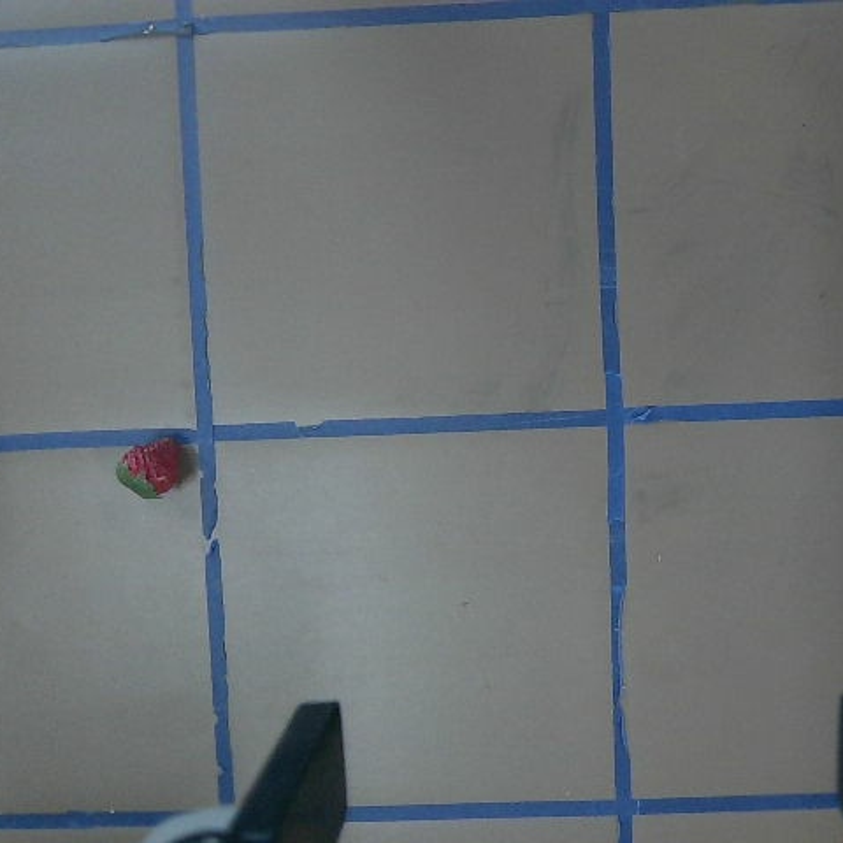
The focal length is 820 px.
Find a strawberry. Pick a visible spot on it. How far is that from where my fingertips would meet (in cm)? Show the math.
Where the fingertips would meet: pixel (585, 717), depth ≈ 16.0 cm
Strawberry: pixel (148, 469), depth ≈ 45.8 cm
Ahead = object depth − fingertip depth = 45.8 − 16.0 = 29.8 cm
Right of the fingertips ≈ -22.3 cm
Down from the fingertips ≈ -3.2 cm
Straight-line distance = √(ahead² + right² + down²) = √(29.8² + (-22.3)² + (-3.2)²) = 37.4 cm
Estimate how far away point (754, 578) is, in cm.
48.5
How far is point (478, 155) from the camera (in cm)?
47.3
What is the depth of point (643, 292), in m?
0.477
